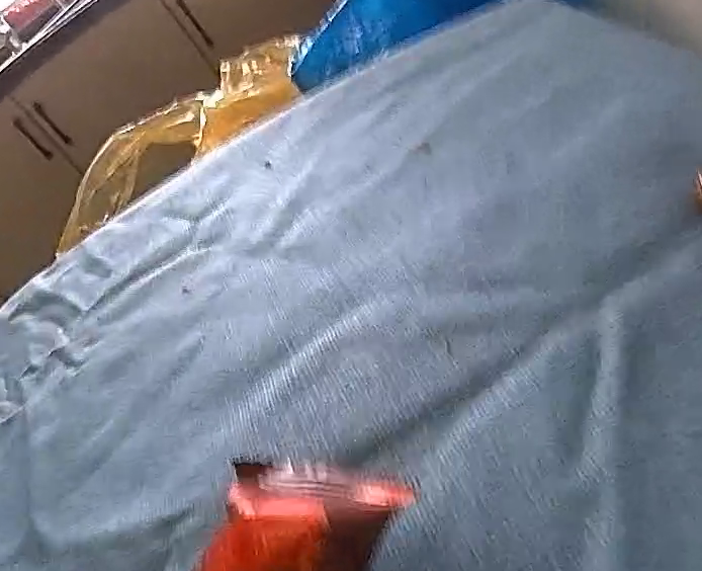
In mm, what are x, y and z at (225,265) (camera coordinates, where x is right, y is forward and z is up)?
(-52, 257, 9)

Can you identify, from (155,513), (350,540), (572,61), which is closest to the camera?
(350,540)

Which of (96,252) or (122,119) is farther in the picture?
(122,119)

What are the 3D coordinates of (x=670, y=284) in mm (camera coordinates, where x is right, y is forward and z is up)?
(89, 158, 5)

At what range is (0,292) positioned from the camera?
1.366 m

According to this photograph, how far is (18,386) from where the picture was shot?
273mm

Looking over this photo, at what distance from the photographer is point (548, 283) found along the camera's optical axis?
17.6 cm

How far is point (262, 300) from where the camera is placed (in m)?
0.228

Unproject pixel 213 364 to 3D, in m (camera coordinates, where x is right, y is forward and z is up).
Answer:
(-0.048, 0.213, -0.027)

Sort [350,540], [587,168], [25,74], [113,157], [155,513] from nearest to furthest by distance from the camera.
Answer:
1. [350,540]
2. [155,513]
3. [587,168]
4. [113,157]
5. [25,74]

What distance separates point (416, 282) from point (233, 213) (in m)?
0.119

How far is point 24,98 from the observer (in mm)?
1171

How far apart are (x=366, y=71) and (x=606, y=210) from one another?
194mm

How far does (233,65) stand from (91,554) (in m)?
0.644

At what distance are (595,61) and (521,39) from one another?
0.053 m

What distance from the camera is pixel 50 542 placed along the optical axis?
7.31 inches

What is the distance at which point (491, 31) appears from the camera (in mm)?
318

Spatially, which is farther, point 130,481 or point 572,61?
point 572,61

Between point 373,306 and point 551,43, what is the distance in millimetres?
182

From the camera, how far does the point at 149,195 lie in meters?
0.345

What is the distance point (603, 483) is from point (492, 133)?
158 millimetres

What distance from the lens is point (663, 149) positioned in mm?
198

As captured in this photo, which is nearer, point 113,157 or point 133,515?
point 133,515
